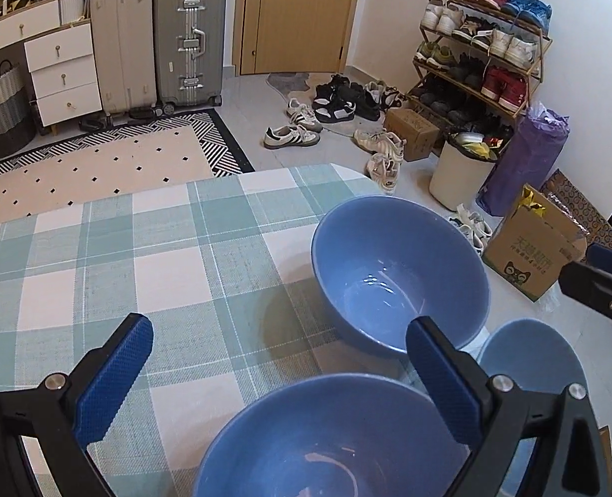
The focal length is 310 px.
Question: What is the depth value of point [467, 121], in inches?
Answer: I'd estimate 71.4 inches.

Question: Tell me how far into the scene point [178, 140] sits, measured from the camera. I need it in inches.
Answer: The depth is 58.5 inches.

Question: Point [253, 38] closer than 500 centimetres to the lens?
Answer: Yes

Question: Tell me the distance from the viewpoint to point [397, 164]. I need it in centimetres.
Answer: It's 146.8 centimetres away.

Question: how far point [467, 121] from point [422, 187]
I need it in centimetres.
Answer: About 76.5 centimetres, straight-line.

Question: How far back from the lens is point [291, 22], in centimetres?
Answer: 219.4 centimetres from the camera.

